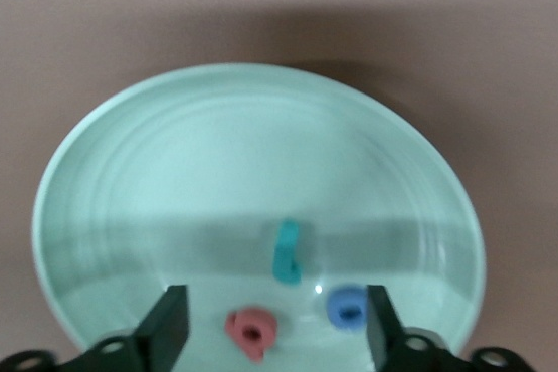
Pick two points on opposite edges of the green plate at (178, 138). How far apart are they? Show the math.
Real size ≈ 18.6 cm
Edges: (32, 227), (479, 227)
Size in the image = 479 − 32 = 447 px
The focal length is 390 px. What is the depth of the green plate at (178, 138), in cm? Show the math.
Depth = focal length × real size / size in the image = 390 × 18.6 / 447 = 16.2 cm
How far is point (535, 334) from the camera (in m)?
0.207
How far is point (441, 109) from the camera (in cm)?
16.4
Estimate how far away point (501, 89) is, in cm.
15.9
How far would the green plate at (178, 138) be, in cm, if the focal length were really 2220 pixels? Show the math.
Depth = focal length × real size / size in the image = 2220 × 18.6 / 447 = 92.4 cm
